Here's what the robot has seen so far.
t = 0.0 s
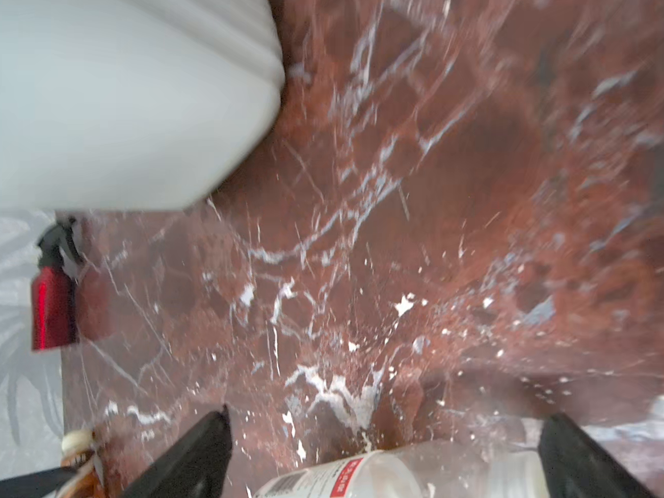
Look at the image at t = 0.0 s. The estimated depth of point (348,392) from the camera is 0.240 m.
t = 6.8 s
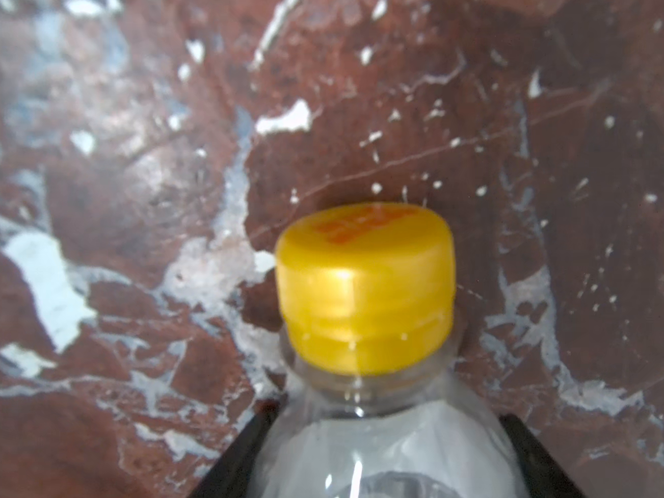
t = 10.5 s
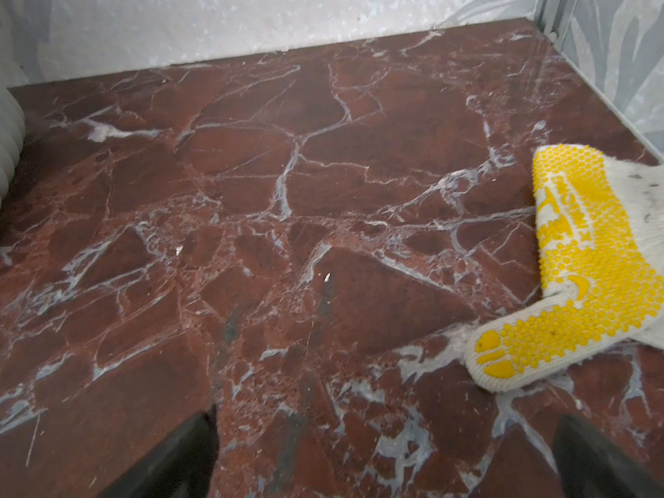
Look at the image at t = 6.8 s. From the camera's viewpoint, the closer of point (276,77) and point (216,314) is point (276,77).
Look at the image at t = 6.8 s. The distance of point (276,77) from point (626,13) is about 0.067 m.
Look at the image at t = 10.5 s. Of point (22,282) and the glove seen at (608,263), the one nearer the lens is the glove seen at (608,263).
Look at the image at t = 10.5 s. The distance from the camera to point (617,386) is 0.149 m.
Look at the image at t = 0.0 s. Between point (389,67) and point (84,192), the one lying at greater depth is point (84,192).
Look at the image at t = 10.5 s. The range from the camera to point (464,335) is 0.176 m.
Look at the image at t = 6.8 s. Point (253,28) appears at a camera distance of 0.057 m.
